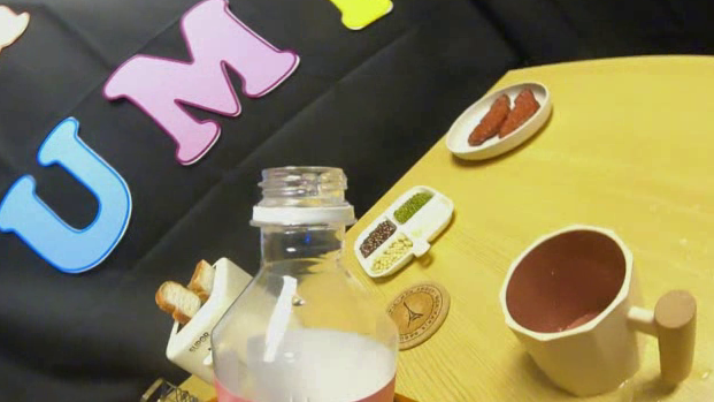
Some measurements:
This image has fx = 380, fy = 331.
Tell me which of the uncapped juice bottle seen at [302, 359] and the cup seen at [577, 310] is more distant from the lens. the cup
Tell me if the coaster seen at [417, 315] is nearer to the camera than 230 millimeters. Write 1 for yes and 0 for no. 0
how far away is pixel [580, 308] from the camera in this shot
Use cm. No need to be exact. 22 centimeters
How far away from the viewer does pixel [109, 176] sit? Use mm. 623 millimeters
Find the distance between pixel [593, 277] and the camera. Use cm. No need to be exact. 20 centimeters
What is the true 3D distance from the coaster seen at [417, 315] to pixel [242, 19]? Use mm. 738 millimeters
